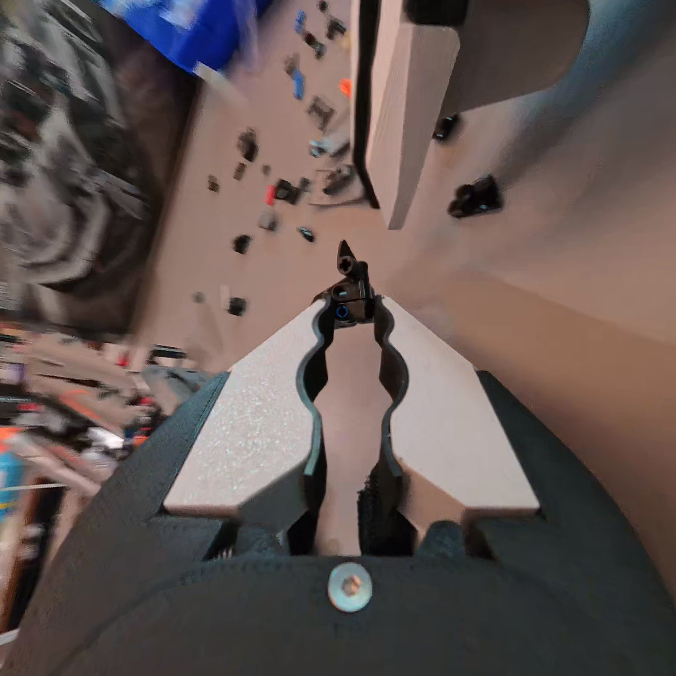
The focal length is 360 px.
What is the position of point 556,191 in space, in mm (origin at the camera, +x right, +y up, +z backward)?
(79, 53, -126)

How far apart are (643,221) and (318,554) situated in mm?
192

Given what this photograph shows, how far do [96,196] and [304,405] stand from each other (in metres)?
0.53

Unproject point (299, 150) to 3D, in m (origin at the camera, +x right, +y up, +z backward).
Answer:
(-0.027, 0.140, -0.268)

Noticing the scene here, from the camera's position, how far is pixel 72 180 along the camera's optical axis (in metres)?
0.46

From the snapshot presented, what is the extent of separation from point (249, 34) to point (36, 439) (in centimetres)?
40.0

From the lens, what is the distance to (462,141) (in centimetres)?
16.1

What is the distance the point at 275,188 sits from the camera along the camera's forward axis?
26.8 centimetres

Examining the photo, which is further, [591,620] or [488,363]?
[488,363]

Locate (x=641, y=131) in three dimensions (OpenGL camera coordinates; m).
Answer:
(0.097, 0.066, -0.110)

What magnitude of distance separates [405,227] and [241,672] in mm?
171

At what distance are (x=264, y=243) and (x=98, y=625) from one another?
260 mm

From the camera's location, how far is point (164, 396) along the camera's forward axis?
0.842 feet

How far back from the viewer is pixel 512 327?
0.422 ft

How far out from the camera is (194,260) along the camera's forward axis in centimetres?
39.5

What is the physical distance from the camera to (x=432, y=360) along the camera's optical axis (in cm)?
9.7

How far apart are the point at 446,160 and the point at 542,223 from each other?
6.1cm

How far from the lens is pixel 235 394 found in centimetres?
8.8

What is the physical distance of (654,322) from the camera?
0.10 meters
